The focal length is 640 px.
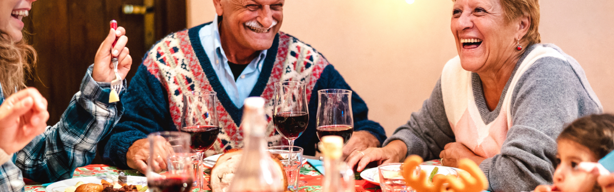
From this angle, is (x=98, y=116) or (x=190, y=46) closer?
(x=98, y=116)

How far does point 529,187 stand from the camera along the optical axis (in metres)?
1.53

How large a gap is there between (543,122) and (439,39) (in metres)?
1.86

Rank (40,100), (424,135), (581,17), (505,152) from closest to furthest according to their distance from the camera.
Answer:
(40,100) < (505,152) < (424,135) < (581,17)

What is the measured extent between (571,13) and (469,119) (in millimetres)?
1468

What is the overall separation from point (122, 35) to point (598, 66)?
8.16 feet

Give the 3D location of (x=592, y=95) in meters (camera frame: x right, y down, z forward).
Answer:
(0.88, 0.00, 1.91)

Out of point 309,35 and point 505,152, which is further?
point 309,35

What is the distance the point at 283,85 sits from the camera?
165cm

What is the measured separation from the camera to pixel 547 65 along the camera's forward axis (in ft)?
6.07

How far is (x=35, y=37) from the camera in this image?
11.9 feet

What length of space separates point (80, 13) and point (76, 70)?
1.08 ft

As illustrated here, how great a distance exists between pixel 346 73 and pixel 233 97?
4.33 feet

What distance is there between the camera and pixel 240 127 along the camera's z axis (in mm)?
2487

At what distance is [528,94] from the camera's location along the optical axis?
1.82 meters

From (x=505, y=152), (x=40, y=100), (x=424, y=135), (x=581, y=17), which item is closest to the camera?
(x=40, y=100)

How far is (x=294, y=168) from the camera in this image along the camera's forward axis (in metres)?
1.56

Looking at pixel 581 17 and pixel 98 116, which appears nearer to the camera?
pixel 98 116

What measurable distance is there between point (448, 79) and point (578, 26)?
4.43ft

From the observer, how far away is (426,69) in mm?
3605

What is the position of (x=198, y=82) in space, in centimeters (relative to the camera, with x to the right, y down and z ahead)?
(-42, -5, 252)

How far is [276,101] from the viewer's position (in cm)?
163

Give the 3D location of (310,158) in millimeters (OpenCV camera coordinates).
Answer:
(13, 202, 2053)
